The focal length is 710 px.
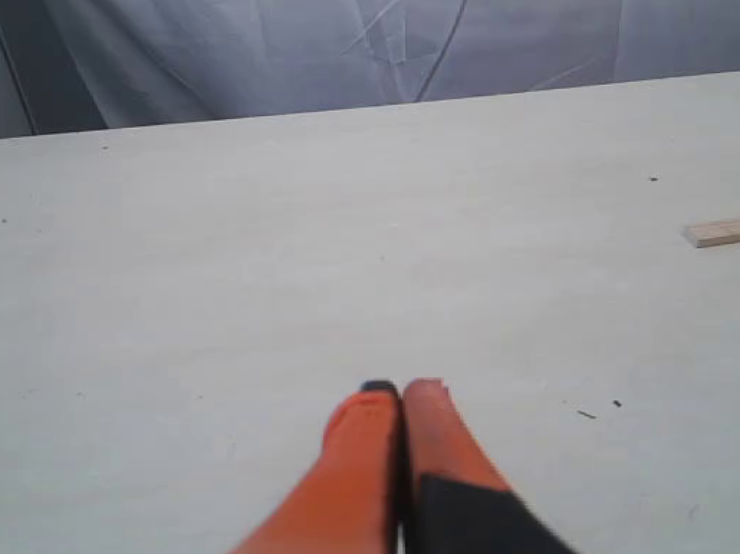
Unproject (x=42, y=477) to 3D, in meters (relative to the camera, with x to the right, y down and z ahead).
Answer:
(-0.151, 0.092, 0.341)

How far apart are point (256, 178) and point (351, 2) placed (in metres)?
0.292

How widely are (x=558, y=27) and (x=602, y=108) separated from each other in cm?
18.5

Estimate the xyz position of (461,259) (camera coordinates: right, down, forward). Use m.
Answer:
(0.060, -0.012, 0.460)

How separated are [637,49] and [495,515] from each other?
0.839 metres

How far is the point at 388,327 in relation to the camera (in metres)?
0.409

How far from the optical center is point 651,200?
506 mm

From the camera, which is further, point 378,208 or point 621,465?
point 378,208

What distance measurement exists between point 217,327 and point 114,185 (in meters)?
0.218

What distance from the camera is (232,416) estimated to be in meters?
0.363

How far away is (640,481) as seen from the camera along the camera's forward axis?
31.5 cm

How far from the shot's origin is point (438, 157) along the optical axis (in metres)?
0.583

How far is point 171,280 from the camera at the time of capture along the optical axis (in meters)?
0.462

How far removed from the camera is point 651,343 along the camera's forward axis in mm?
385

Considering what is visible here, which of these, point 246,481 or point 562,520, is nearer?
point 562,520

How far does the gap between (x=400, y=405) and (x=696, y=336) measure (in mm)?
330

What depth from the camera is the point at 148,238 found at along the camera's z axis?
1.660ft

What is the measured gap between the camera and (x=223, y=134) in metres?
0.645

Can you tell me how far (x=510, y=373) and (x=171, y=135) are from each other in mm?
416

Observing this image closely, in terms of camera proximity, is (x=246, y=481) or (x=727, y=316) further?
(x=727, y=316)

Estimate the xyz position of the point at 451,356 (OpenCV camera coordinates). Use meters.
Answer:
(0.045, 0.043, 0.386)

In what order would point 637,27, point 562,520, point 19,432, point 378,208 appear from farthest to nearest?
1. point 637,27
2. point 378,208
3. point 19,432
4. point 562,520

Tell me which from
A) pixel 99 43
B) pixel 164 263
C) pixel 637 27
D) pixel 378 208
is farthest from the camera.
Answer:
pixel 99 43
